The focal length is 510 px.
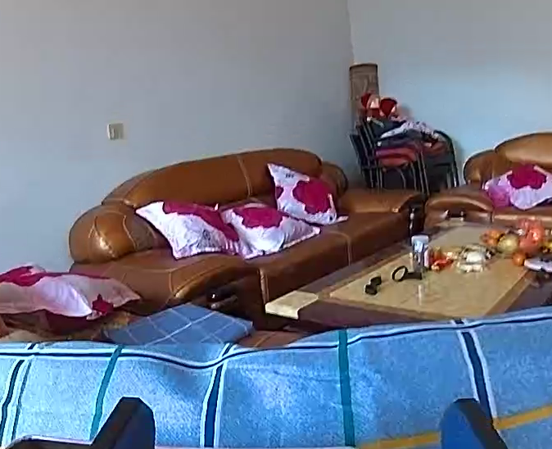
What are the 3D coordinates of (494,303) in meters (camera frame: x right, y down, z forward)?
(0.616, 0.215, 1.317)

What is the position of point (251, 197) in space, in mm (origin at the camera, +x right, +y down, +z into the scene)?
(-150, -166, 3038)

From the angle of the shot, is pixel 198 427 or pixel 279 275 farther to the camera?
pixel 279 275

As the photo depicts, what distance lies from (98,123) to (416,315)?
207.7 centimetres

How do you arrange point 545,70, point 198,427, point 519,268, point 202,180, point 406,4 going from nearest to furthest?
point 198,427, point 519,268, point 202,180, point 545,70, point 406,4

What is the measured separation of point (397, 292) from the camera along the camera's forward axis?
1.510 m

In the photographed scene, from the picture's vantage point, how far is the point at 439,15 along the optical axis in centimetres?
394.4

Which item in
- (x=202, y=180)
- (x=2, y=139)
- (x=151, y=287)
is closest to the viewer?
(x=151, y=287)

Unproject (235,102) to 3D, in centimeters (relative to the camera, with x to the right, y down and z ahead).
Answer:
(-28.1, -84.7, 340.5)

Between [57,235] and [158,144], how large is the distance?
2.757ft

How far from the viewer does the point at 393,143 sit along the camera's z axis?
382.7 centimetres

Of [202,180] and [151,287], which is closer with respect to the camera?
[151,287]

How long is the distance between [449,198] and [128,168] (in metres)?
2.048

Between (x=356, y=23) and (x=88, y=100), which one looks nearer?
(x=88, y=100)

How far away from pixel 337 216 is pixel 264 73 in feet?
4.110

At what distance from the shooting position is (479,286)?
1.469 m

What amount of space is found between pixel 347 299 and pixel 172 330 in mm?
534

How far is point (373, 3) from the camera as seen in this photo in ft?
14.037

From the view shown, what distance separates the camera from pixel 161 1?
2.932 m

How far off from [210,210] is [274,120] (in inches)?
56.68

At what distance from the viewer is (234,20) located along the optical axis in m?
3.397

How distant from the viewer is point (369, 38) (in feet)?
14.349

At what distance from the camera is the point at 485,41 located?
3.745 metres
